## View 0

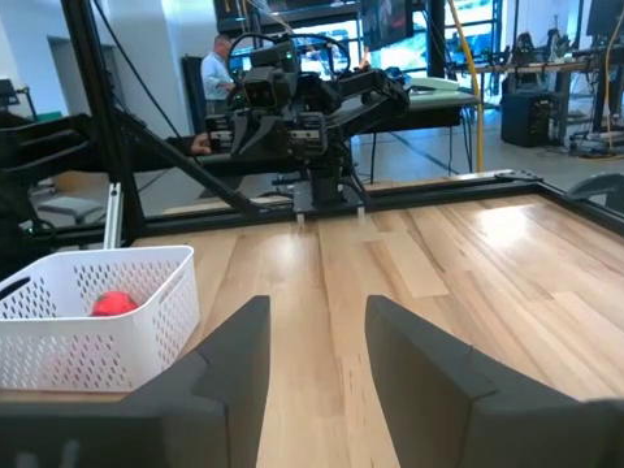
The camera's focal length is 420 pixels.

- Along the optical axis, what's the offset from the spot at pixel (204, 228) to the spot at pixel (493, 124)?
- 15.8 feet
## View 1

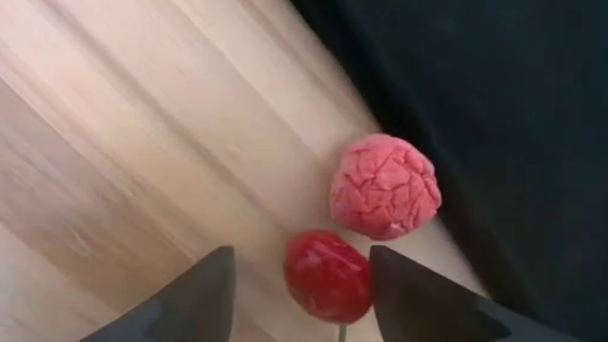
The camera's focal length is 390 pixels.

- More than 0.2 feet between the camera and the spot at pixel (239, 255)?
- yes
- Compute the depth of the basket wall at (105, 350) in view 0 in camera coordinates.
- 1.1 feet
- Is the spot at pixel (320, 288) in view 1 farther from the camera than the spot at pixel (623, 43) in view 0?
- no
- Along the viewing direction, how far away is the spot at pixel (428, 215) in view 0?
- 2.4 feet
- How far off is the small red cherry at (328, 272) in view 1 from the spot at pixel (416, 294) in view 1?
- 0.1 feet
